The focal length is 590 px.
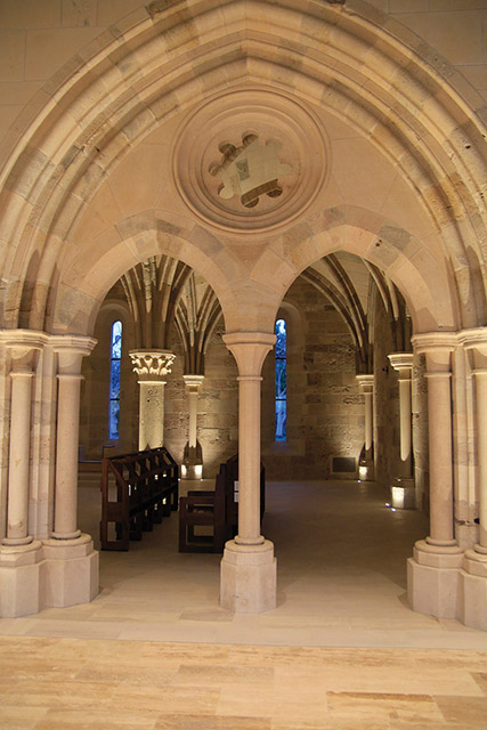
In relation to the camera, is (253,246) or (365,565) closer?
(253,246)

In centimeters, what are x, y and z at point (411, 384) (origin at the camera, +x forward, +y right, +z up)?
(842, 238, -28)

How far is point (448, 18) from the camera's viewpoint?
149 inches

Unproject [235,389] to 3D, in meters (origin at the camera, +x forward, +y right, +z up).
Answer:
(12.89, -0.17, -0.53)

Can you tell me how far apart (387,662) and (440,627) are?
2.29ft

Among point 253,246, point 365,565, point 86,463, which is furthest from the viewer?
point 86,463

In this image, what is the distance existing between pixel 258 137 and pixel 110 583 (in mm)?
3567

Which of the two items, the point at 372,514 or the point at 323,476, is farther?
the point at 323,476

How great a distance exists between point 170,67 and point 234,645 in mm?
3784

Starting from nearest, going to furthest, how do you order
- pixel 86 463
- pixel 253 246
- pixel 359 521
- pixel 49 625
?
pixel 49 625 → pixel 253 246 → pixel 359 521 → pixel 86 463

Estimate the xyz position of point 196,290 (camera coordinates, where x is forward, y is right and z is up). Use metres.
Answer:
(11.97, -0.94, 1.51)

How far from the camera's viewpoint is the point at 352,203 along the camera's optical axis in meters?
4.25

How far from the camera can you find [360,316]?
11.4m

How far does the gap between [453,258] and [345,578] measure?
8.60ft

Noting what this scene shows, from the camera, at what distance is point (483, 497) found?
3.86m

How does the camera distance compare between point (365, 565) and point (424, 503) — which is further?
point (424, 503)

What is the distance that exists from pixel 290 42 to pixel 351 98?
1.86 ft

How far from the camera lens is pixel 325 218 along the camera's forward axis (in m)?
4.28

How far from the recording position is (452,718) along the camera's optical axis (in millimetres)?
2621

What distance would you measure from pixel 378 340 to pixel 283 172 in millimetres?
6705

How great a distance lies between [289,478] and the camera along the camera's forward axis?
12.3 metres

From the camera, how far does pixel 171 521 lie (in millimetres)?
7344

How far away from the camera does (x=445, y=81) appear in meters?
3.72
